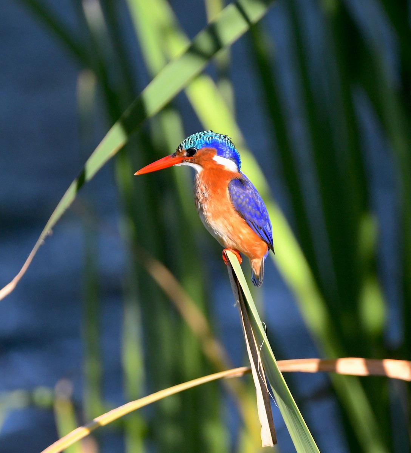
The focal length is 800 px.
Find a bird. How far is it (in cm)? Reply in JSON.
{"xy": [225, 197], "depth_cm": 50.2}
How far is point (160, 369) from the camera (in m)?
0.670
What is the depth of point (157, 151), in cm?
65.8
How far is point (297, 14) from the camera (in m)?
0.625
